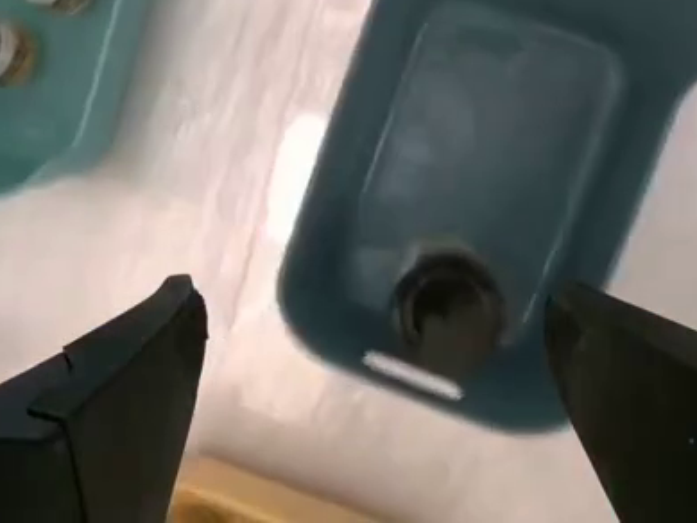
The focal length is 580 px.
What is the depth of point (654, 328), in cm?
8.0
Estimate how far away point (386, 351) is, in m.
0.273
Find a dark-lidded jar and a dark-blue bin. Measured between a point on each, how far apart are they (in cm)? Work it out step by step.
Dark-lidded jar: pixel (448, 303), depth ≈ 21.8 cm
Dark-blue bin: pixel (531, 147), depth ≈ 31.0 cm
Difference in the image plane ≈ 9.4 cm
Depth difference = 31.0 − 21.8 = 9.2 cm
Straight-line distance = √(difference in the image plane² + depth difference²) = √(9.4² + 9.2²) = 13.2 cm
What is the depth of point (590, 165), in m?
0.304
